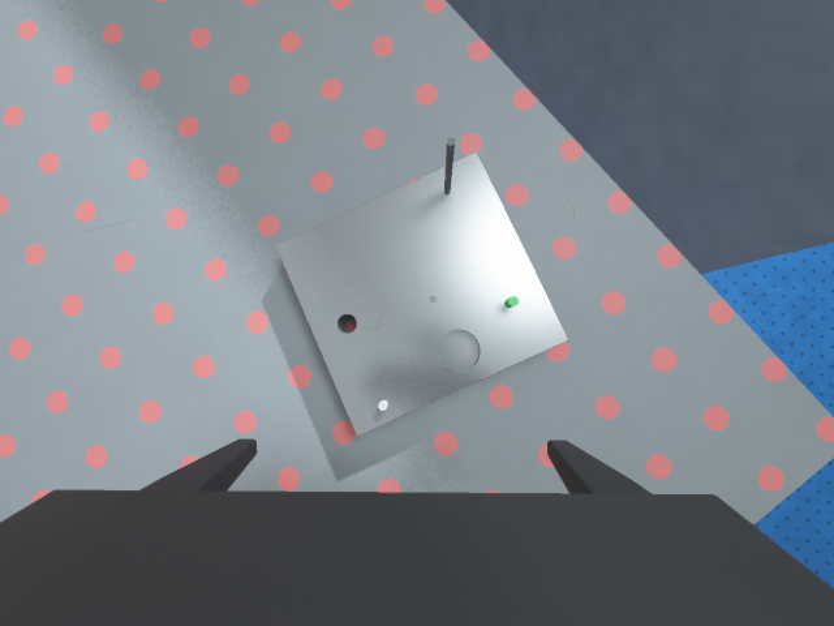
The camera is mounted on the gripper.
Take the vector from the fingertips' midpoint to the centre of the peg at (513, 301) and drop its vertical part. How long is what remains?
9.0 cm

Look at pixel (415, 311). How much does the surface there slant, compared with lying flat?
0 degrees

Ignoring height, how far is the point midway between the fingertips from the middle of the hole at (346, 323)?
7.0 cm

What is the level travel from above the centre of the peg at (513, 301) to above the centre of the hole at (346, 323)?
11.4 cm

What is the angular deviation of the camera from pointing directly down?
5 degrees

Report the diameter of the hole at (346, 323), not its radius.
1.4 cm

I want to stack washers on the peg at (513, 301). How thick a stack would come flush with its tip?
1.4 cm

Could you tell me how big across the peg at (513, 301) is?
0.7 cm

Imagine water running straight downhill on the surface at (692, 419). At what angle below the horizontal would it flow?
0 degrees

